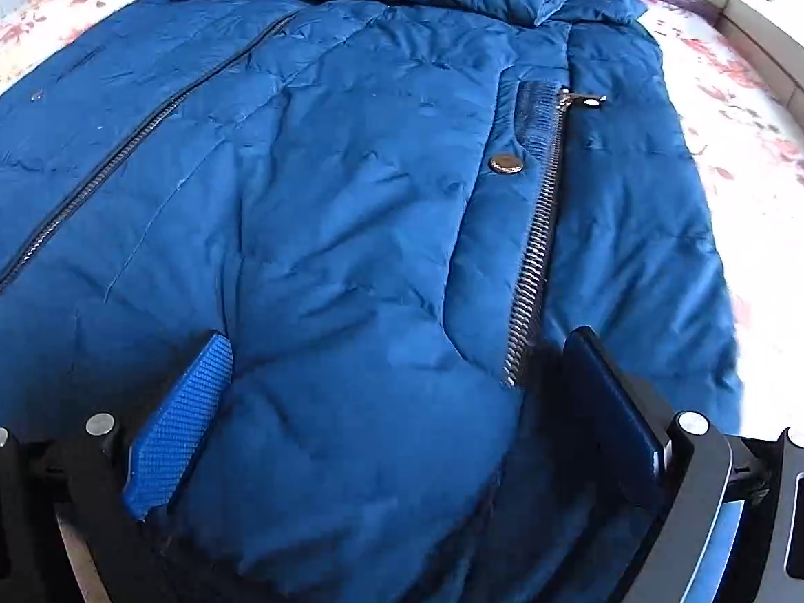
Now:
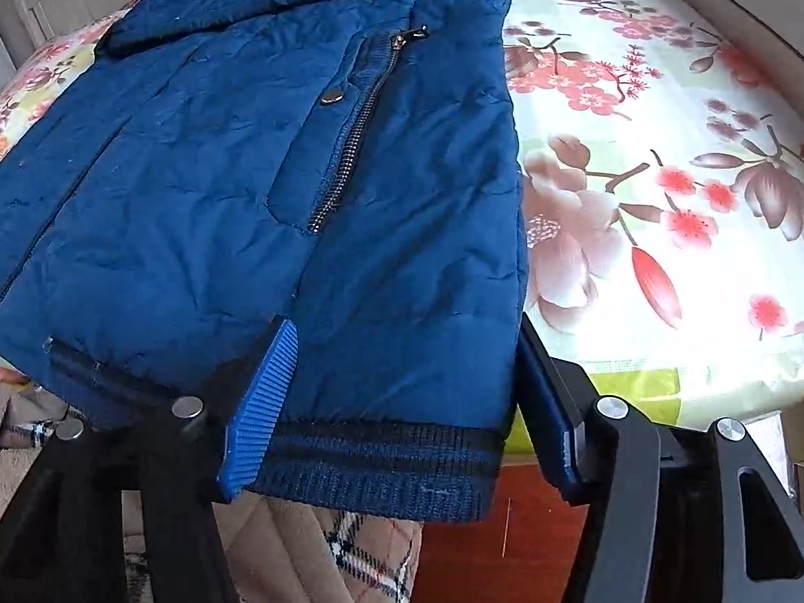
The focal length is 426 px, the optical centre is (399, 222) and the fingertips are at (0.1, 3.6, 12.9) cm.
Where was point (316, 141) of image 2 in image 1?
[500, 233]
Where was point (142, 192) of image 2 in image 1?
[229, 244]
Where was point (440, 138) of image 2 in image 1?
[665, 290]
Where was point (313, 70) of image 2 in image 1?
[468, 107]
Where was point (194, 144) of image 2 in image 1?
[315, 182]
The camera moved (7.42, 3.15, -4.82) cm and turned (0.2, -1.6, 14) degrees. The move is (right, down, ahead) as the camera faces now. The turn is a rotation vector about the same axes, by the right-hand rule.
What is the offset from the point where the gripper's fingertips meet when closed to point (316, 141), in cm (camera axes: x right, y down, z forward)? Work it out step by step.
Match in image 1: (500, 233)
Lens distortion: small
Without the rotation = (500, 233) rotated by (-0.2, 1.6, -14) degrees = (512, 208)
Disparity in x = 512 − 316 = 196 px
Pixels from centre = 512 − 399 = 113 px
Depth = (focal length × move right − pixels from centre × move ahead) ÷ disparity = (426 × 7.42 − 113 × (-4.82)) ÷ 196 = (3160.92 − (-544.66)) ÷ 196 = 3705.58 ÷ 196 = 18.9 cm
Right of the camera ≈ -3.8 cm
Down from the camera ≈ -3.7 cm
Offset = (right, down, depth) − fingertips = (-3.8, -3.7, 18.9) − (0.1, 3.6, 12.9) = (-3.9, -7.3, 6.0) cm
If I closed now, would that point be between the fingertips? no
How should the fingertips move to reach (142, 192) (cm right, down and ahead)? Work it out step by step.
Match in image 1: (229, 244)
Lens distortion: too large to triangulate
Depth by eye ≈ 18.6 cm
Right of the camera ≈ -13.0 cm
Down from the camera ≈ -1.5 cm
Offset = (right, down, depth) − fingertips = (-13.0, -1.5, 18.6) − (0.1, 3.6, 12.9) = (-13.1, -5.1, 5.7) cm
If I closed now, would that point be between the fingertips? no
